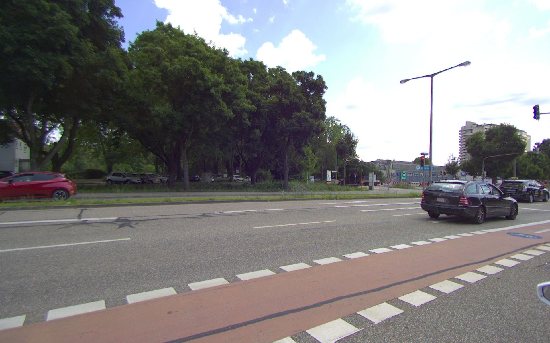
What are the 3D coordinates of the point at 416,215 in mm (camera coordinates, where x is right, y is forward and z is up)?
(5036, 10196, -1460)

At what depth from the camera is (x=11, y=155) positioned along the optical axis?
131ft

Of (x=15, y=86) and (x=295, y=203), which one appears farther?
(x=15, y=86)

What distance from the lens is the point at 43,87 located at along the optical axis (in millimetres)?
18602

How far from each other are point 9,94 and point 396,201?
22.5 m

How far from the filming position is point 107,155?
5114 centimetres

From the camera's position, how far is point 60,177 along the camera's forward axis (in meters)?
14.2

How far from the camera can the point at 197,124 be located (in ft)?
72.5

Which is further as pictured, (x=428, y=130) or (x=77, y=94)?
(x=428, y=130)

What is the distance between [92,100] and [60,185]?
323 inches

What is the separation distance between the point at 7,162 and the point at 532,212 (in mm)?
56536

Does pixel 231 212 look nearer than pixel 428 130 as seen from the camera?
Yes

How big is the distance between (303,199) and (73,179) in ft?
38.7

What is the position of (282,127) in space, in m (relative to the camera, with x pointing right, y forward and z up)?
(0.48, 26.24, 4.14)

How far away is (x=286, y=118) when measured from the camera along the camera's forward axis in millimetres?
30474

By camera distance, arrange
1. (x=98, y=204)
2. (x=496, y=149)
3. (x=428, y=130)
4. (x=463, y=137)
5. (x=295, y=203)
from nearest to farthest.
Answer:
(x=98, y=204) → (x=295, y=203) → (x=428, y=130) → (x=496, y=149) → (x=463, y=137)

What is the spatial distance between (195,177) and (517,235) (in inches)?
1759

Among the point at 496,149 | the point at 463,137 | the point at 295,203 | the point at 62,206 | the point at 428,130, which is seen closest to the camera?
the point at 62,206

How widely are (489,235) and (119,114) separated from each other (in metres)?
23.4

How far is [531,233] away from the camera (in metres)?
7.62

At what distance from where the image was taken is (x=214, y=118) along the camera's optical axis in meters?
21.7

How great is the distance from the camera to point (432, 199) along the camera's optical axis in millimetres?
9457

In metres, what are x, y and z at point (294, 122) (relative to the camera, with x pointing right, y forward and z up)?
(1.57, 25.62, 4.49)
